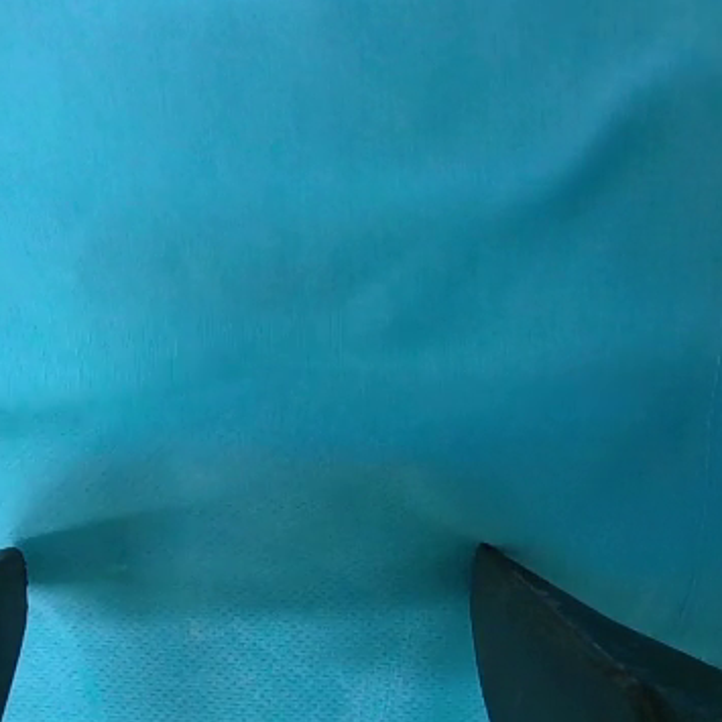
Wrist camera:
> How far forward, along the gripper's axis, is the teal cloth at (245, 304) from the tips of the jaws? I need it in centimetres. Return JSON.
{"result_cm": 3.1}
